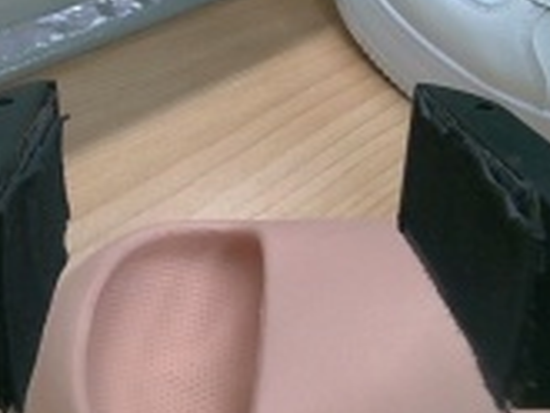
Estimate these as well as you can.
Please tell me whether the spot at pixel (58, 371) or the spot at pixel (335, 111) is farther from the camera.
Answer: spot at pixel (335, 111)
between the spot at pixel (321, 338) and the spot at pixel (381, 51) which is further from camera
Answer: spot at pixel (381, 51)
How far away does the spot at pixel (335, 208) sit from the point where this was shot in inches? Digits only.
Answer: 12.1
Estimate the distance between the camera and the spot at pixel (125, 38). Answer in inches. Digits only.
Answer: 12.8
